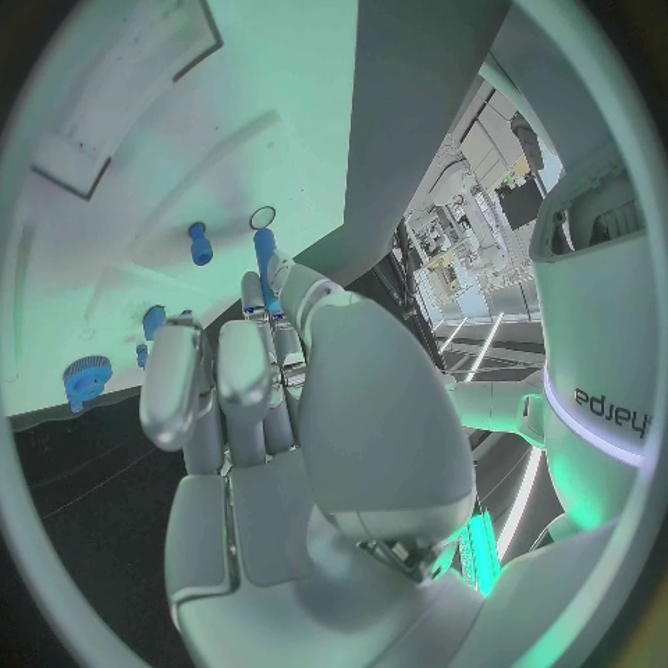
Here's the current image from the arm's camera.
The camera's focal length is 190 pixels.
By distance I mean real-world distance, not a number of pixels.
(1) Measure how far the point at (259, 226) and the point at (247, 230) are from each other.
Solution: approx. 1.1 centimetres
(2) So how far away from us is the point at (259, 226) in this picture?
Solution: approx. 14.1 centimetres
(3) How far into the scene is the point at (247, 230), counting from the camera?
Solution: approx. 13.6 centimetres
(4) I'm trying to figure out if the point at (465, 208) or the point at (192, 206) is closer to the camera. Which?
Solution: the point at (192, 206)
